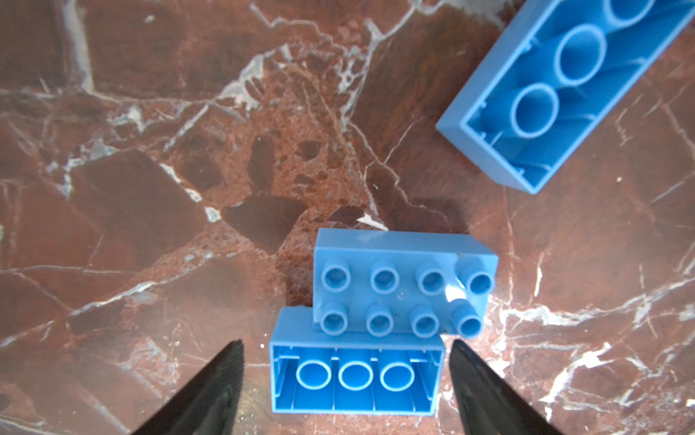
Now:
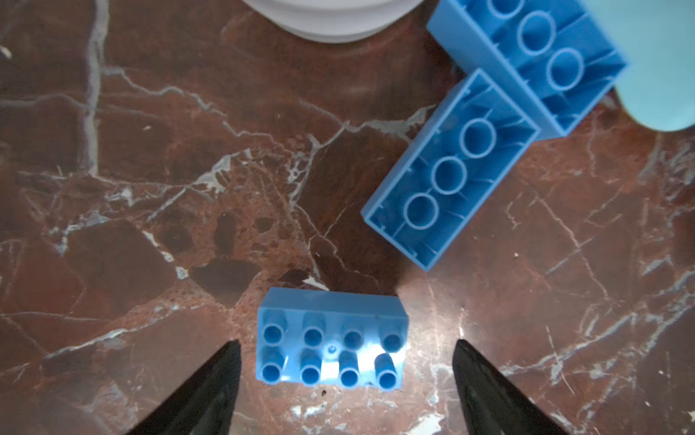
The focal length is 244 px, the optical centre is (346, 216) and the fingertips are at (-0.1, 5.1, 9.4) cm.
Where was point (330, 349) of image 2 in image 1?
[400, 294]
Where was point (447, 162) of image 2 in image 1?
[580, 36]
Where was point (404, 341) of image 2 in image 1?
[492, 282]
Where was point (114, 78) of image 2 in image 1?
out of view
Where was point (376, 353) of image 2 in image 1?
[453, 297]
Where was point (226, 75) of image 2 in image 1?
out of view
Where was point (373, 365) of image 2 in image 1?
[450, 311]
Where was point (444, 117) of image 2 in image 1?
out of view
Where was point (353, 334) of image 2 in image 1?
[432, 275]
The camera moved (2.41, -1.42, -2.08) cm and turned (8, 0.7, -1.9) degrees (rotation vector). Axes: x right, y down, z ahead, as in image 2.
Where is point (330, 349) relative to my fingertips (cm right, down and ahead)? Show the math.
In image 1: (400, 294)
Lens distortion: small
With the camera's turn undone = (400, 294) rotated by (-8, -0.7, 1.9) degrees = (397, 335)
Parallax in x = 397 - 330 = 67 px
Pixels from centre = 397 - 346 = 51 px
Depth = (focal length * move right - pixels from centre * move ahead) / parallax = (244 * 2.41 - 51 * (-2.08)) / 67 = (588.04 - (-106.08)) / 67 = 694.12 / 67 = 10.4 cm
Right of the camera: about -0.7 cm
Down from the camera: about 5.3 cm
From the fingertips = (right, down, depth) - fingertips = (-0.7, 5.3, 10.4) - (-0.1, 5.1, 9.4) = (-0.6, 0.2, 1.0) cm
Would the fingertips close on that exact spot? maybe
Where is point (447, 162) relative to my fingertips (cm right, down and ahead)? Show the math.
In image 1: (580, 36)
Lens distortion: small
With the camera's turn undone = (580, 36) rotated by (-8, -0.7, 1.9) degrees = (560, 92)
Parallax in x = 560 - 447 = 113 px
Pixels from centre = 560 - 346 = 214 px
Depth = (focal length * move right - pixels from centre * move ahead) / parallax = (244 * 2.41 - 214 * (-2.08)) / 113 = (588.04 - (-445.12)) / 113 = 1033.16 / 113 = 9.1 cm
Right of the camera = (x - centre x) * depth / focal length = (447 - 346) * 9.1 / 244 = 3.8 cm
Down from the camera = (y - centre y) * depth / focal length = (162 - 216) * 9.1 / 244 = -2.0 cm
From the fingertips = (right, down, depth) - fingertips = (3.8, -2.0, 9.1) - (-0.1, 5.1, 9.4) = (3.9, -7.1, -0.3) cm
Would the fingertips close on that exact spot? no
